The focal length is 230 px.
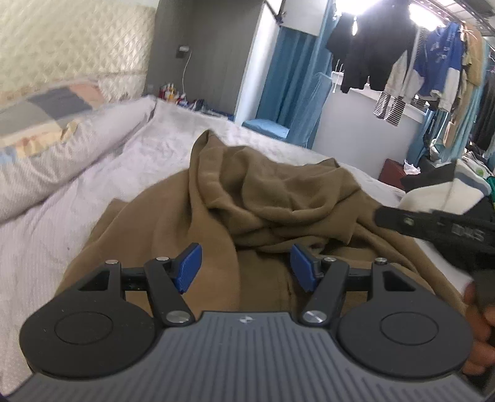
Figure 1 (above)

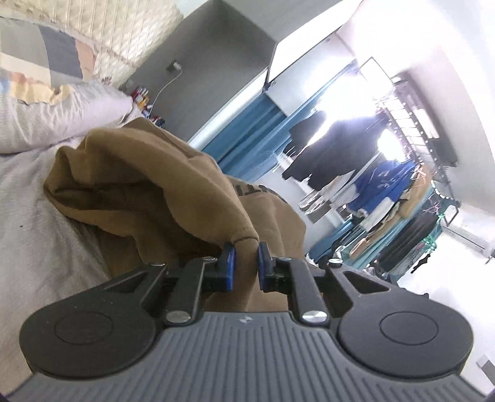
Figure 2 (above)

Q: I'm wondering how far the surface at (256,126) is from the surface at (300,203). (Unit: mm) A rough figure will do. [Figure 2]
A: ~954 mm
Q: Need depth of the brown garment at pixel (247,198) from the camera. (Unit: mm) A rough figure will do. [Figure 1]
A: Approximately 379 mm.
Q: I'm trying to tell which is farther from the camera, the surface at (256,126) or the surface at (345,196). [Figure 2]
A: Looks like the surface at (256,126).
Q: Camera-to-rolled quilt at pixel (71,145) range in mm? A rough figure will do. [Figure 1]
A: Maybe 385 mm.
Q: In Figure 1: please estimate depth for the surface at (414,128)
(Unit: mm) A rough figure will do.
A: 2041 mm, roughly.
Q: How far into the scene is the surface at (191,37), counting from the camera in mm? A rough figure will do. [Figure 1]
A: Looks like 1326 mm.
